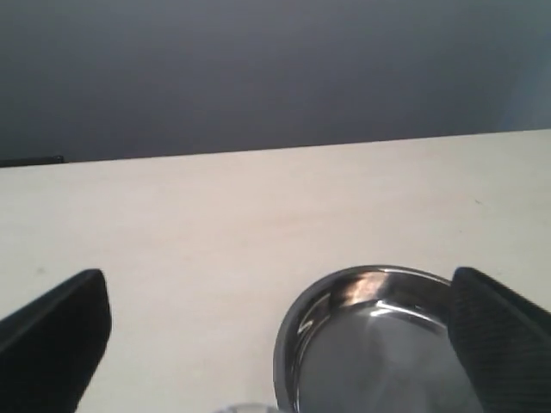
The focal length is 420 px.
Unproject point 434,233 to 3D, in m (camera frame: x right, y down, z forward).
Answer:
(0.201, 0.058, 0.533)

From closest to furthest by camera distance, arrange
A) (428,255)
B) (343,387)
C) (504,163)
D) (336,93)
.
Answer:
(343,387), (428,255), (504,163), (336,93)

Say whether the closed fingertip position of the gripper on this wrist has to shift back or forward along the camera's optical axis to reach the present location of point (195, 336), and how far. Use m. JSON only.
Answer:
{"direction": "forward", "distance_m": 0.257}

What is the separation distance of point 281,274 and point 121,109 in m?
0.586

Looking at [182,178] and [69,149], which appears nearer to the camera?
[182,178]

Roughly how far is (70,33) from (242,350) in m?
0.657

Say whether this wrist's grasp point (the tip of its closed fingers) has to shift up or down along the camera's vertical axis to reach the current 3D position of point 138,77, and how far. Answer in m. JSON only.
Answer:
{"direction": "up", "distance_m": 0.249}

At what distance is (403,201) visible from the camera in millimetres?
584

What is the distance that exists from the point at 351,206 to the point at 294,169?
0.107 m

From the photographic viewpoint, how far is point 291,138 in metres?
1.026

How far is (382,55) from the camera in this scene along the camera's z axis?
3.096ft

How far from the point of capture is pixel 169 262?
1.455ft

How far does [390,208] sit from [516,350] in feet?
1.600

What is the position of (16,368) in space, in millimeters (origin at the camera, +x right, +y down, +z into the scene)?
(-48, 34, 81)

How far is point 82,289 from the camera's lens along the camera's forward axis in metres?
0.105

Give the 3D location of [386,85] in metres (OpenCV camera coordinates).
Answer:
(0.263, -0.239, 0.998)

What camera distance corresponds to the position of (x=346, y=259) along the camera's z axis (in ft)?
1.570

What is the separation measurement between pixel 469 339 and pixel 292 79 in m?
0.860

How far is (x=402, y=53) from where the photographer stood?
95.5 centimetres

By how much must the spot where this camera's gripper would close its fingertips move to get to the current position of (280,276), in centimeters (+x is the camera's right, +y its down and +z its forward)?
(0.5, 6.2, 32.6)

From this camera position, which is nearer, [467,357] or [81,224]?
[467,357]

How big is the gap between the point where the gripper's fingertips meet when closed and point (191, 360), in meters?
0.274

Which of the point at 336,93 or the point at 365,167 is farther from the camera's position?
the point at 336,93

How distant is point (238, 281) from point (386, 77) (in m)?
0.716

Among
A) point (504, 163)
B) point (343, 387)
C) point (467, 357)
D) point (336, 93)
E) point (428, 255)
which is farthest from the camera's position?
point (336, 93)

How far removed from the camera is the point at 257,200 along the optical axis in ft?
1.800

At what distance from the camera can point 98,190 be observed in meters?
0.528
